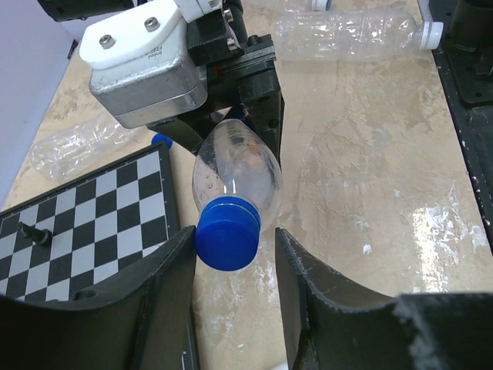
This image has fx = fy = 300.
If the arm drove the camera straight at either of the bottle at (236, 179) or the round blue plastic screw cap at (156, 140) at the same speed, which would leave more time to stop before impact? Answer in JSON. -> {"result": "the round blue plastic screw cap"}
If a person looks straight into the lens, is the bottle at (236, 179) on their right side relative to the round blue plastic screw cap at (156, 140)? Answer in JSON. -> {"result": "no"}
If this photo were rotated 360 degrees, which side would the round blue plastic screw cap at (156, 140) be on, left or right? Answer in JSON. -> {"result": "left"}
